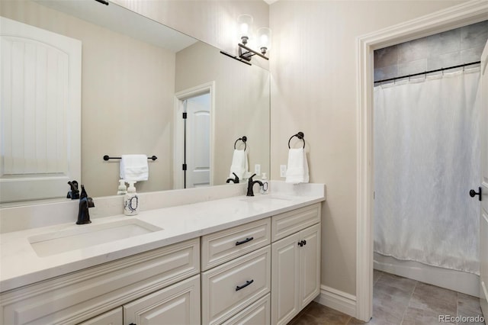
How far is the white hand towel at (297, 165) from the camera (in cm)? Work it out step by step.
Edges: (297, 148), (297, 183)
Real size ~ 28.8 cm
Apparent size = 183 - 148 = 35 px
Focal length ~ 250 px
Distance from the camera = focal length * real size / apparent size = 250 * 28.8 / 35 = 205.7 cm
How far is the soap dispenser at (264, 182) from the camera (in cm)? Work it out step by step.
Edges: (264, 172), (264, 193)
Real size ~ 19.1 cm
Apparent size = 193 - 172 = 21 px
Distance from the camera = focal length * real size / apparent size = 250 * 19.1 / 21 = 227.4 cm
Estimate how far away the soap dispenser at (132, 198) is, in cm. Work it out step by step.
Edges: (131, 180), (131, 215)
Real size ~ 18.6 cm
Apparent size = 215 - 180 = 35 px
Distance from the camera = focal length * real size / apparent size = 250 * 18.6 / 35 = 132.9 cm
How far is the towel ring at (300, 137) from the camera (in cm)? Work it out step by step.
Edges: (287, 142), (305, 142)
Real size ~ 14.8 cm
Apparent size = 305 - 287 = 18 px
Distance from the camera = focal length * real size / apparent size = 250 * 14.8 / 18 = 205.6 cm
